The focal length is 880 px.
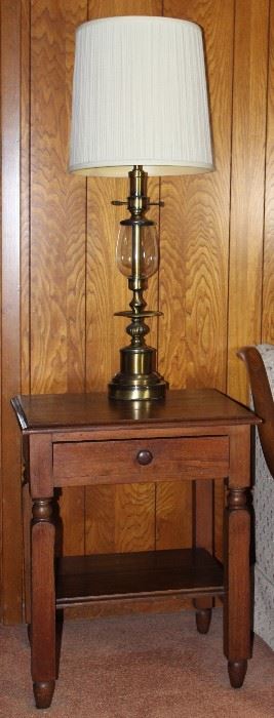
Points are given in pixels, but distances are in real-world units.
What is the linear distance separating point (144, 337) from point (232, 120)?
23.7 inches

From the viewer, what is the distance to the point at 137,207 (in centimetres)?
200

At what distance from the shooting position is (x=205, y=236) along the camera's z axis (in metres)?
2.29

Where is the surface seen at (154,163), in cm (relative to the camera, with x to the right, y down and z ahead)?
(4, -41, 183)

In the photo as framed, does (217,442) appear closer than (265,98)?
Yes

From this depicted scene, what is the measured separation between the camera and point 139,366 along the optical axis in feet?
6.64

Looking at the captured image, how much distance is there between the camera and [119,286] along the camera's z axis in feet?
7.41

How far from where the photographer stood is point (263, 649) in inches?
85.1

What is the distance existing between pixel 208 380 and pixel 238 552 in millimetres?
569

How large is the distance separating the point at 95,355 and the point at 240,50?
0.86 meters

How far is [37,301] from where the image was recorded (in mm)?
2207

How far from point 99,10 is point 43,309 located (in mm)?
744

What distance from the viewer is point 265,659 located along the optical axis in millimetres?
2117

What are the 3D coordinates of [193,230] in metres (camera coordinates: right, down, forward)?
(0.15, -0.33, 2.28)

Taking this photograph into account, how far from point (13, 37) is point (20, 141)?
9.5 inches

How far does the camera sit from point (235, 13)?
2234 mm

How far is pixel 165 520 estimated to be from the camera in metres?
2.37

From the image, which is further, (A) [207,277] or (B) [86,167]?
(A) [207,277]

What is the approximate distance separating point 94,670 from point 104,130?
1.22 meters

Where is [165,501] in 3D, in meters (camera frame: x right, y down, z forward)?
(0.08, 0.38, 2.36)

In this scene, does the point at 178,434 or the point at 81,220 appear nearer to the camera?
the point at 178,434
